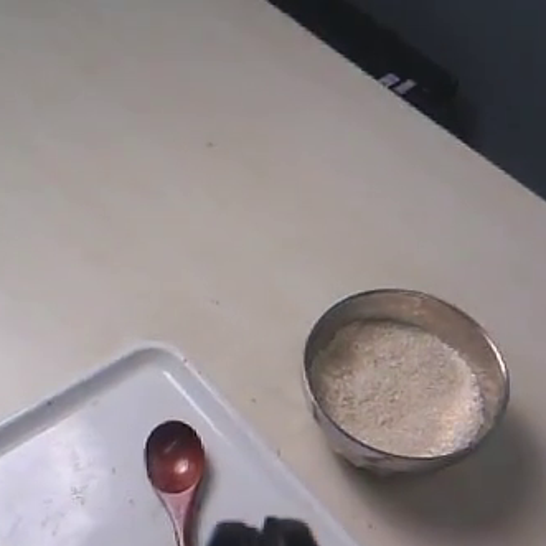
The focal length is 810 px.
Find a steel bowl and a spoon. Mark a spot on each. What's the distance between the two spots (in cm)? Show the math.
Steel bowl: at (431, 314), depth ~ 58.6 cm
Spoon: at (175, 457), depth ~ 54.7 cm
Gap across the image ~ 20.5 cm
Depth gap = 58.6 - 54.7 = 3.9 cm
Total distance = sqrt(gap across the image**2 + depth gap**2) = sqrt(20.5**2 + 3.9**2) = 20.9 cm
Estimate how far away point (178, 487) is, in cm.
53.6
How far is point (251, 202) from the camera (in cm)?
71.7
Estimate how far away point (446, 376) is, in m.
0.572
